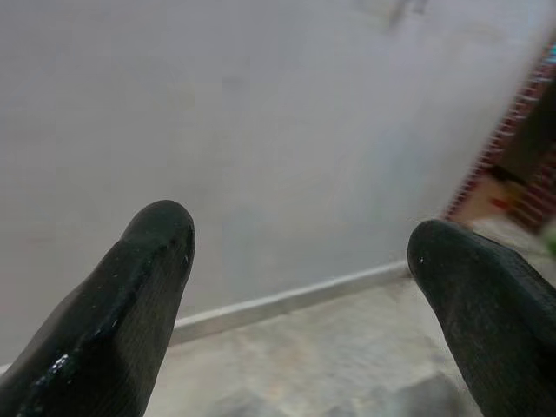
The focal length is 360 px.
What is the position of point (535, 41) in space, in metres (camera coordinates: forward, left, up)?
(0.816, -0.594, 0.398)

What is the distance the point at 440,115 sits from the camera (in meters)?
0.827

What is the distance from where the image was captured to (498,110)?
0.900 meters

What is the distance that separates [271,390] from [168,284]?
2.888 feet

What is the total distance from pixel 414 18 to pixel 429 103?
0.224m

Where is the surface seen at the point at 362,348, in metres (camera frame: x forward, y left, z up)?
(0.996, -0.231, -0.390)

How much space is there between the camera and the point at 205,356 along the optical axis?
0.881m

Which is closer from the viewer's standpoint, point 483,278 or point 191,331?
point 483,278

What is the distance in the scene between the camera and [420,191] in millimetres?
968

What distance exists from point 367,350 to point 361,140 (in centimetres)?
59.6

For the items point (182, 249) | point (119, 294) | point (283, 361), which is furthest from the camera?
point (283, 361)

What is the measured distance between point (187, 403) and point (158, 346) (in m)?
0.848

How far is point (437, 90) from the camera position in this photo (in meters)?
0.785

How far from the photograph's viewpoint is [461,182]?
1.033 m

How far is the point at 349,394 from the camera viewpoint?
0.886 m

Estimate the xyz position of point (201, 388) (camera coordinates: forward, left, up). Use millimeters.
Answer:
(825, 186, -417)

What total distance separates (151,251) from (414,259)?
7.2 centimetres

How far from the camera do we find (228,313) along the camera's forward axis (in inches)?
35.81

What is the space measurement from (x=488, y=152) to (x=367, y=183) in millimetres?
393

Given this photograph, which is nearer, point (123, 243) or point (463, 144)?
point (123, 243)

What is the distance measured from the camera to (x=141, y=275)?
6.6 centimetres

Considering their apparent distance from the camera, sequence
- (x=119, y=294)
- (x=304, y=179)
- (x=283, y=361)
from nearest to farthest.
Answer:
(x=119, y=294) < (x=304, y=179) < (x=283, y=361)

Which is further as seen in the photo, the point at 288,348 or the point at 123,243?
the point at 288,348
